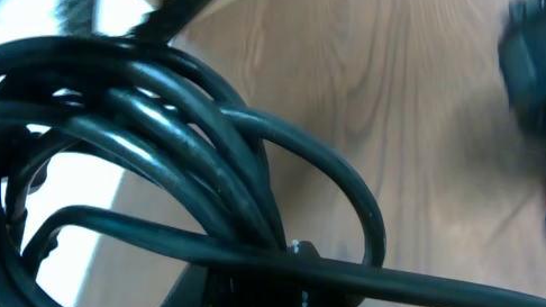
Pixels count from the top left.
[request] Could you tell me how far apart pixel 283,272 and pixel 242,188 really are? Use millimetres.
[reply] 22
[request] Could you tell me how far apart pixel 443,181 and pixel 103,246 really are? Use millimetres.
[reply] 598
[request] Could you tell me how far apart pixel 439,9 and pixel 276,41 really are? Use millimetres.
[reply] 291
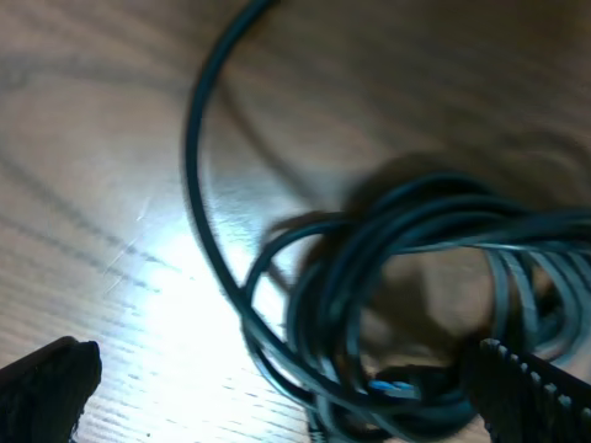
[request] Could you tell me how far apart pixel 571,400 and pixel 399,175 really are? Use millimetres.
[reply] 102
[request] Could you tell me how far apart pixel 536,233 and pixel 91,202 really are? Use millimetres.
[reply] 174
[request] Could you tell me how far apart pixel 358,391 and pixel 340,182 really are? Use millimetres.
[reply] 84
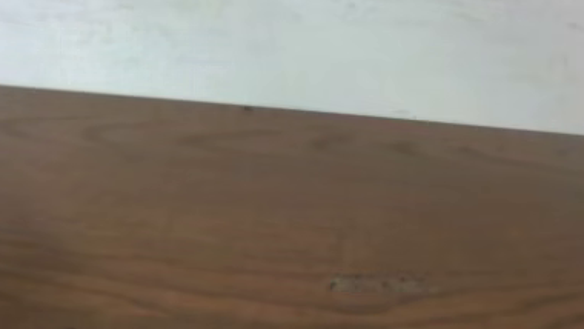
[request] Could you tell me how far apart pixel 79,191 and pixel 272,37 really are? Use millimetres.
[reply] 274
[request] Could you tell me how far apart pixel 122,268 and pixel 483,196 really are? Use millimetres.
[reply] 327
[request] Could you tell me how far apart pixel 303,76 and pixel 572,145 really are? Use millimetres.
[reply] 334
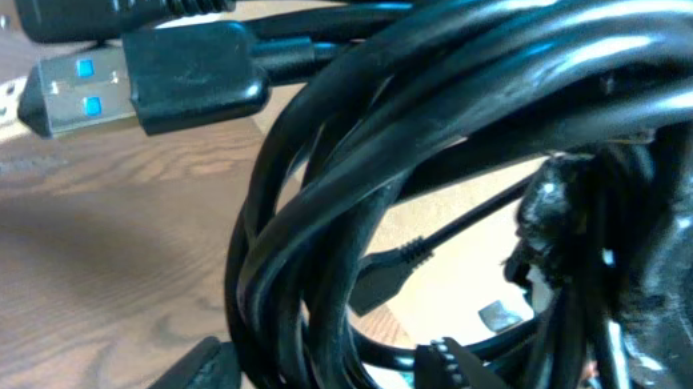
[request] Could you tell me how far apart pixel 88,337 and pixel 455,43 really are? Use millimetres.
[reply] 459
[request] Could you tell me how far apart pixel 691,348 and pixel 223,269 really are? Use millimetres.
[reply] 559
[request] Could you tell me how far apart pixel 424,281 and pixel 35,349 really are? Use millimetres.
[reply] 652
